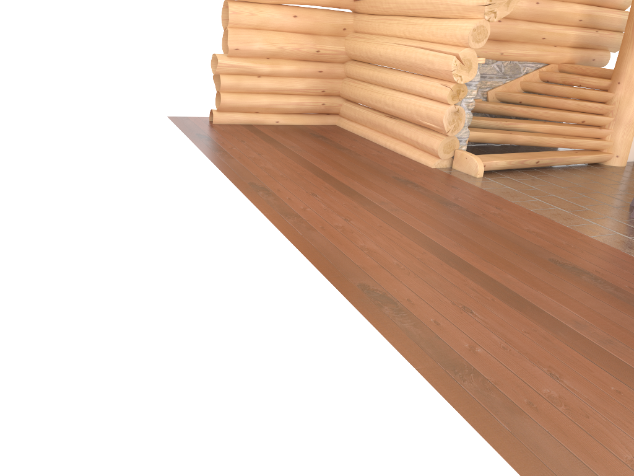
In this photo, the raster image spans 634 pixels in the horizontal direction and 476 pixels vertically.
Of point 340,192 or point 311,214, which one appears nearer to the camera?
point 311,214

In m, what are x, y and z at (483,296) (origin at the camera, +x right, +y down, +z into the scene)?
(1.24, 0.44, 4.09)

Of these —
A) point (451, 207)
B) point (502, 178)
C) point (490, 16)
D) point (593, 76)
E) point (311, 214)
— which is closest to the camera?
point (311, 214)

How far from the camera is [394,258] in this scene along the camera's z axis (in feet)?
15.1

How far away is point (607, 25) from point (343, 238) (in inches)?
303

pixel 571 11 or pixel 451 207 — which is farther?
pixel 571 11

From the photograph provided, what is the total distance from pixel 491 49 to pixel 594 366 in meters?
6.81

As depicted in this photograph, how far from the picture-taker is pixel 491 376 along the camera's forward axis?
3.14 meters

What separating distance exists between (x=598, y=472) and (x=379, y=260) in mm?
2360

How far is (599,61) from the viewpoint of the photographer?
32.3ft

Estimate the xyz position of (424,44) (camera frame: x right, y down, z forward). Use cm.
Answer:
(152, -274, 779)

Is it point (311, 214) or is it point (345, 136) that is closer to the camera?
point (311, 214)

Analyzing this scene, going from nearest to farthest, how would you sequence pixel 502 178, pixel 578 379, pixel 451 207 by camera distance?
pixel 578 379, pixel 451 207, pixel 502 178

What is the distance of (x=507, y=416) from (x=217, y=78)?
7985 millimetres

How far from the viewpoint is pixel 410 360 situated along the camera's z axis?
322 centimetres

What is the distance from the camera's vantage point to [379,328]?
353 cm

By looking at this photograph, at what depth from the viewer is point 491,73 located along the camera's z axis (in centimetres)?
912

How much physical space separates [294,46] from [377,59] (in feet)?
4.91

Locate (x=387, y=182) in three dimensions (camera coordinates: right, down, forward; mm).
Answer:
(881, -689, 6823)

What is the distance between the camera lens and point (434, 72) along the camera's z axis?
7.57m

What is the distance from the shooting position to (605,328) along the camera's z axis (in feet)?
12.4

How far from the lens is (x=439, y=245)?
16.4 feet

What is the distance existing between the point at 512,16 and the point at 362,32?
2460 mm
